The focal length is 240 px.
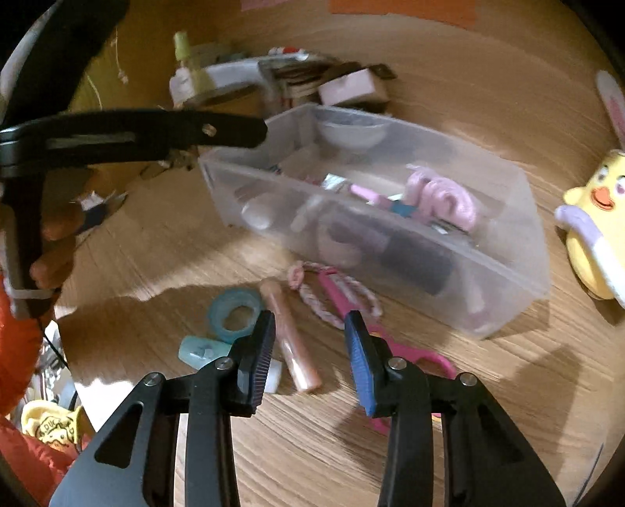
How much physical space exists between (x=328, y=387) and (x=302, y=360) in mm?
24

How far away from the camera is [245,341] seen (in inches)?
3.75

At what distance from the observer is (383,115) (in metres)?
0.264

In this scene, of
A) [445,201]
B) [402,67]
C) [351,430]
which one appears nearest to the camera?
[351,430]

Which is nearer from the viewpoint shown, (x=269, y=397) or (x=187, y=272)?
(x=269, y=397)

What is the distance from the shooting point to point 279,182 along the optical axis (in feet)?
0.468

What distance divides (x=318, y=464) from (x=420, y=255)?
13.3cm

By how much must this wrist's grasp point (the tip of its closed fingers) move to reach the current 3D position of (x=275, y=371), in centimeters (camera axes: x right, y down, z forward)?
(-2.0, 3.1, 0.3)

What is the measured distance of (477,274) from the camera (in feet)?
0.337

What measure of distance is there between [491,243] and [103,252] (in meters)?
0.452

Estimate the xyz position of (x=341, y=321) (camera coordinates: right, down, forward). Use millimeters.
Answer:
(23, 42, 158)

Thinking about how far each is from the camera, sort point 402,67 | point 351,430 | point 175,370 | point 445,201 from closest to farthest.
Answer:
point 351,430
point 175,370
point 445,201
point 402,67

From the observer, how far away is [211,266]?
200 millimetres

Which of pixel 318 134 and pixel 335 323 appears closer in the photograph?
pixel 335 323

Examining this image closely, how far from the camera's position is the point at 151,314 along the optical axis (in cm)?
17.1

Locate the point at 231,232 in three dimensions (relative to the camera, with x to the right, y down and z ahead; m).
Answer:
(-0.074, -0.026, 0.226)

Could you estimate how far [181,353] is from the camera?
136 mm

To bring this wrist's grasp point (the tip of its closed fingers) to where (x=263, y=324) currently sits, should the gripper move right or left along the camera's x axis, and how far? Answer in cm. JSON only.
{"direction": "left", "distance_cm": 2.2}

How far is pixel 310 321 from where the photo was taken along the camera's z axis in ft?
0.534

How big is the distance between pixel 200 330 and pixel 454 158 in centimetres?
27.7

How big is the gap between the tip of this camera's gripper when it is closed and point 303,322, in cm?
3.4

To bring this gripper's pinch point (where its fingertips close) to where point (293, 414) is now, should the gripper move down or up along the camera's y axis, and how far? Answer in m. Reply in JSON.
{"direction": "down", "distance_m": 0.056}

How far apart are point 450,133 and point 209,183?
0.315m

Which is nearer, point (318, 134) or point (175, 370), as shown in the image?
point (175, 370)

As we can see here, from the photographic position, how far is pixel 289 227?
178 mm

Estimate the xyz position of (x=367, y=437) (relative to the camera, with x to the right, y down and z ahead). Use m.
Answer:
(0.035, 0.104, 0.109)

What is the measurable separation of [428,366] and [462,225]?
0.402ft
